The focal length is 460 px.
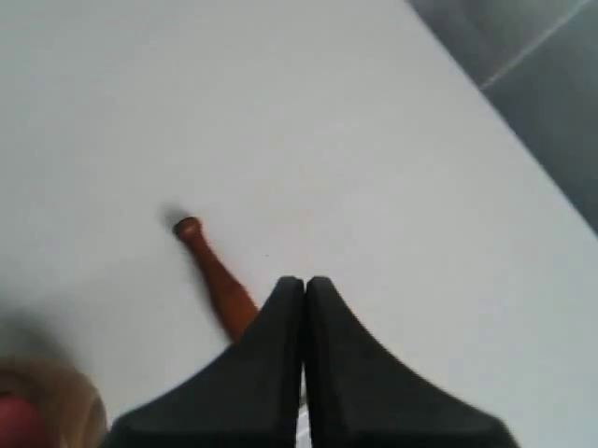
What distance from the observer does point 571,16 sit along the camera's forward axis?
1.566 ft

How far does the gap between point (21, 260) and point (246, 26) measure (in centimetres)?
29.9

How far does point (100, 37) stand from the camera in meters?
0.438

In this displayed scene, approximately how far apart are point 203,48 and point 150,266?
220 millimetres

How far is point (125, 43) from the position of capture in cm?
44.1

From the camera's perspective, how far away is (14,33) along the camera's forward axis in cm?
42.5

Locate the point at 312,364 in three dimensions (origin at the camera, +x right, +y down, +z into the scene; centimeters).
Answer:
(0.3, 3.3, 9.5)

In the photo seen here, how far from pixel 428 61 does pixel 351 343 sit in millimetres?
466

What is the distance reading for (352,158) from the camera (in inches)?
17.36

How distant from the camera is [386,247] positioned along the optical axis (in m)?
0.416

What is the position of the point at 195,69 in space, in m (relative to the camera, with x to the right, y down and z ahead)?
(-0.099, -0.131, 0.445)

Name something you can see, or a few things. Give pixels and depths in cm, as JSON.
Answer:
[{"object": "pestle", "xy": [213, 274], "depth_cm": 38.2}, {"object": "mortar", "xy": [42, 411], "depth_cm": 24.4}]

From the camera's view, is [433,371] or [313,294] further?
[433,371]

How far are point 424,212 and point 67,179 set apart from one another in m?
0.317

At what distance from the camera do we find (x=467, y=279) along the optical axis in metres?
0.419

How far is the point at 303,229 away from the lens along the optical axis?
41.0cm

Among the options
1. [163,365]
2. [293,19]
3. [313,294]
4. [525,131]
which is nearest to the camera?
[313,294]
